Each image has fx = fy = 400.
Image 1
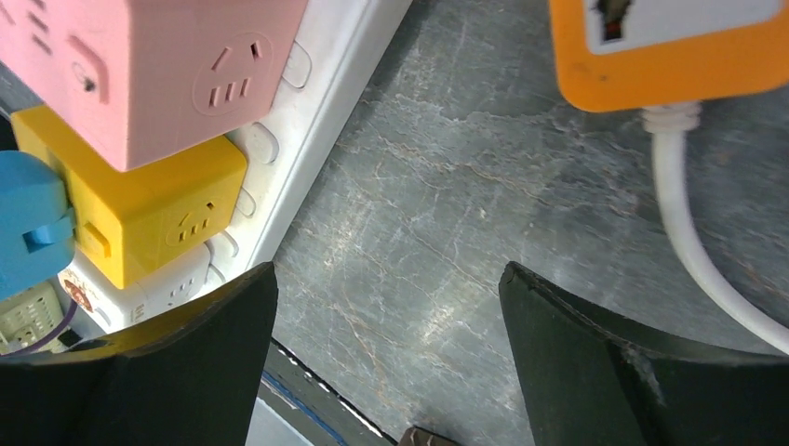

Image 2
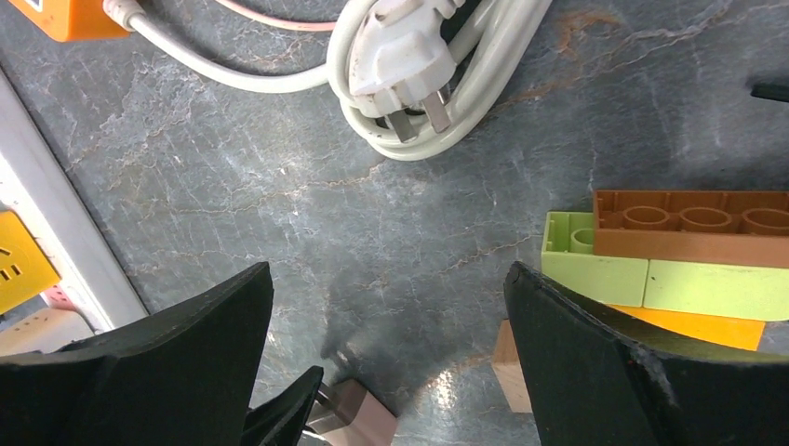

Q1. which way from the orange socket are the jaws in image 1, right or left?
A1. left

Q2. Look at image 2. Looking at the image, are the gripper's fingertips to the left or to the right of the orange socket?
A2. right

